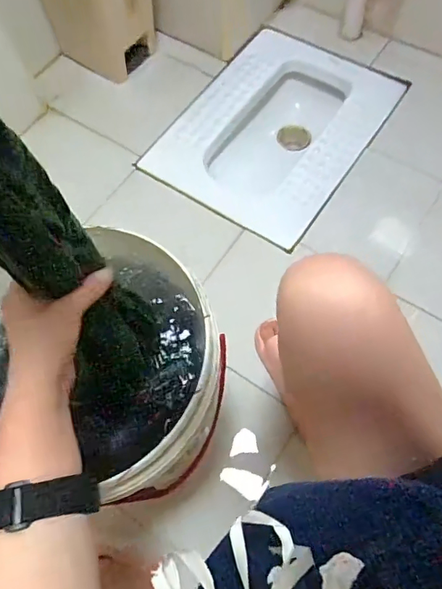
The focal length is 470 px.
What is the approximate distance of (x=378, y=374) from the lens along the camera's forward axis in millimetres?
416

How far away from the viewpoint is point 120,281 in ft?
1.89

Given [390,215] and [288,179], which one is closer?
[390,215]

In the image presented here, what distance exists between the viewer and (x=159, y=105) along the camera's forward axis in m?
1.30

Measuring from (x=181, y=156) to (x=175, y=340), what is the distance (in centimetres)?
64.1

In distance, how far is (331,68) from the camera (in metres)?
1.15

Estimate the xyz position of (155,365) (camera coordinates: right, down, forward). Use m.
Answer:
(-0.077, 0.084, 0.545)

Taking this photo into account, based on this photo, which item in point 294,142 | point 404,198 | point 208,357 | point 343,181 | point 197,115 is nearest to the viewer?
point 208,357

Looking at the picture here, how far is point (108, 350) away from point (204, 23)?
3.356 ft

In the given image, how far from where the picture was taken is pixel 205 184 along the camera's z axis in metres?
1.09

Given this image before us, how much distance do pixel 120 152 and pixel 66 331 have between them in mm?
785

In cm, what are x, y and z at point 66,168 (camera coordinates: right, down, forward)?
(-35.0, -28.4, 105.4)

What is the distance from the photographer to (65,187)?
1.05 m

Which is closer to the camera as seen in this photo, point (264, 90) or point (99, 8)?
point (99, 8)

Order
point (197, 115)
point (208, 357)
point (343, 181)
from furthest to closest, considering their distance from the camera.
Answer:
point (197, 115), point (343, 181), point (208, 357)

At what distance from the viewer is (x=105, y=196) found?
1.04 metres

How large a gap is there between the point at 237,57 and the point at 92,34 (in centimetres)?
35.8

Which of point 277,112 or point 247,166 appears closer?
point 247,166

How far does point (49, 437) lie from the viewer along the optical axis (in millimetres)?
318

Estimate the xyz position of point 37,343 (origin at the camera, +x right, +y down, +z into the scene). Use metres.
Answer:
(-0.130, 0.035, 0.331)

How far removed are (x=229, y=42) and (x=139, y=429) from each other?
109.9cm

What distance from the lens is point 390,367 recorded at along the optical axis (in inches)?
16.25

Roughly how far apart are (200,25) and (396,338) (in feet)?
3.63
